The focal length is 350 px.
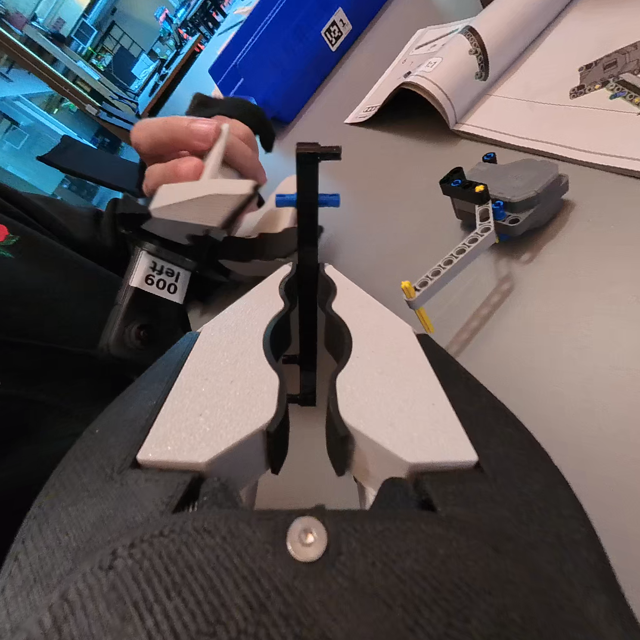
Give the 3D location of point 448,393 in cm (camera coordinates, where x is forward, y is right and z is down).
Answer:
(7.9, 2.8, 1.6)

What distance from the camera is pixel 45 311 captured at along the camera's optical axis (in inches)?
11.03

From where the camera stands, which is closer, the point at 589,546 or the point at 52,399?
the point at 589,546

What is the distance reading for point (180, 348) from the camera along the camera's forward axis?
0.088 meters

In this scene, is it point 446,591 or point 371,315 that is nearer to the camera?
point 446,591

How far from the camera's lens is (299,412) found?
242 mm

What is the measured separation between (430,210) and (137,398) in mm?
226

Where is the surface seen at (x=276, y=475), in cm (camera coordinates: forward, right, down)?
(22.9, -2.9, 9.8)

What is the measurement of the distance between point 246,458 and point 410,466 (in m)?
0.031

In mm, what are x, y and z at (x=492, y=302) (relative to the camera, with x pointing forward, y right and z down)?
(188, 91, -10)

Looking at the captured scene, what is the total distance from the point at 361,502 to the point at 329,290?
0.413 feet

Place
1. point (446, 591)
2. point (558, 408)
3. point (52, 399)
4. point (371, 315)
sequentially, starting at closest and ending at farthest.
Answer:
point (446, 591) < point (371, 315) < point (558, 408) < point (52, 399)

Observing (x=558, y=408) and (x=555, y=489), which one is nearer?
(x=555, y=489)

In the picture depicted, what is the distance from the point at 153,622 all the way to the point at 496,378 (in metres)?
0.165

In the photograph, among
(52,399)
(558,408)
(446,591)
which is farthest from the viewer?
(52,399)

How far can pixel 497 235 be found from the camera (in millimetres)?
192

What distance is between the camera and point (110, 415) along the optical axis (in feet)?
0.234

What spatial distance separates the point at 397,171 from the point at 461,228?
96 mm

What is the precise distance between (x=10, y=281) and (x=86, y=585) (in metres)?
0.320

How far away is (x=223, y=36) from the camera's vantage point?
1.317 m

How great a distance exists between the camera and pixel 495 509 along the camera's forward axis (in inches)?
2.38

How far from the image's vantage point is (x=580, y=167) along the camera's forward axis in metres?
0.188

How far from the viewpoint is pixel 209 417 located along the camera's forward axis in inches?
2.84
